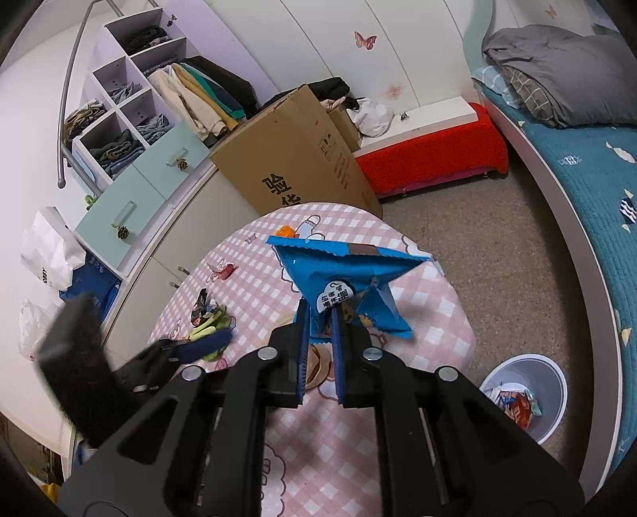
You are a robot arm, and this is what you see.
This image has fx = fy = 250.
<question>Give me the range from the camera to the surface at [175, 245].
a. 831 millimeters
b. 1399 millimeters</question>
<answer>a. 831 millimeters</answer>
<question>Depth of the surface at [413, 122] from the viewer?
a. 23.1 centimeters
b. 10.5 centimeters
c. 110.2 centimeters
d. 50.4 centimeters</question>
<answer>c. 110.2 centimeters</answer>
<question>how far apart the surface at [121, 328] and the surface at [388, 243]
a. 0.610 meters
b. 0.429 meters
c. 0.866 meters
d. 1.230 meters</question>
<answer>c. 0.866 meters</answer>
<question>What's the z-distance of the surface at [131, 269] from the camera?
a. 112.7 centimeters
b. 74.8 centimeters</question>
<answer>b. 74.8 centimeters</answer>
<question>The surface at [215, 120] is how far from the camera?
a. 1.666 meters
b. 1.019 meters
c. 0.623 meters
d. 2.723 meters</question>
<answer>b. 1.019 meters</answer>
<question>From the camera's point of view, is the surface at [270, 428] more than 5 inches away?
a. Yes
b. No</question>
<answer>a. Yes</answer>
